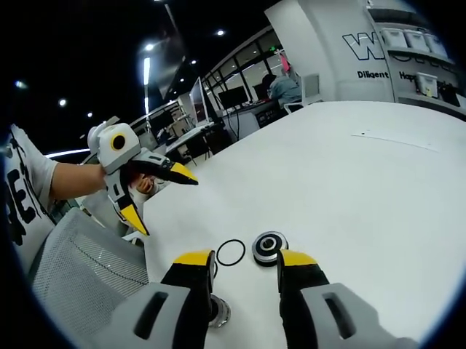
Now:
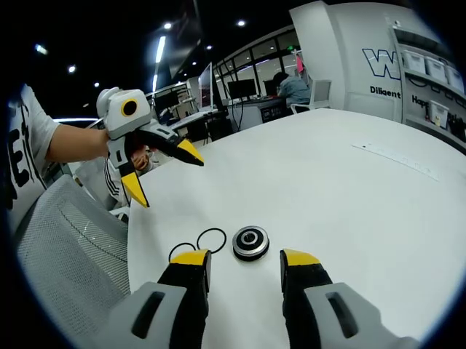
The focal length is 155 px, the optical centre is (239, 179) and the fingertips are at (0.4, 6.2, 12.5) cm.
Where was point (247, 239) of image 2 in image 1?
[266, 245]
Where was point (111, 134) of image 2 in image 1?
[106, 169]
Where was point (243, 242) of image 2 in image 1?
[262, 249]
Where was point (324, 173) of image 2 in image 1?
[328, 167]
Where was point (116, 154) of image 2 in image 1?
[114, 188]
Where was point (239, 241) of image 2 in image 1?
[259, 248]
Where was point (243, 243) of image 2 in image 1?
[263, 250]
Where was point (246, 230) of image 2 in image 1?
[264, 237]
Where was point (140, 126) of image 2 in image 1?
[132, 157]
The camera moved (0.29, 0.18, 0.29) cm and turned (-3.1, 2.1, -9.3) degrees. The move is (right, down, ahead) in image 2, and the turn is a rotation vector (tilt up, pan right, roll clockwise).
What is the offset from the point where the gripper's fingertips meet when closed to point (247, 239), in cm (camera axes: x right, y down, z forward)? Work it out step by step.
Same point in image 1: (266, 245)
Lens distortion: small
Corrected for the turn = (266, 245) rotated by (3.1, -2.1, 9.3) degrees = (250, 238)
Parallax in x = 250 − 247 = 3 px, too small to triangulate
Estimated depth ≈ 16.5 cm
Right of the camera ≈ 0.8 cm
Down from the camera ≈ 6.8 cm
Offset = (right, down, depth) − fingertips = (0.8, 6.8, 16.5) − (0.4, 6.2, 12.5) = (0.4, 0.6, 4.0) cm
If I closed now, would that point be between the fingertips? no
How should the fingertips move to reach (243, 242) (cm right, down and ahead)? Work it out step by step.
Same point in image 1: (262, 249)
Lens distortion: small
Corrected for the turn = (262, 249) rotated by (3.1, -2.1, 9.3) degrees = (245, 241)
Parallax in x = 245 − 243 = 2 px, too small to triangulate
Estimated depth ≈ 16.0 cm
Right of the camera ≈ 0.4 cm
Down from the camera ≈ 7.0 cm
Offset = (right, down, depth) − fingertips = (0.4, 7.0, 16.0) − (0.4, 6.2, 12.5) = (0.0, 0.8, 3.5) cm
If I closed now, would that point be between the fingertips? no
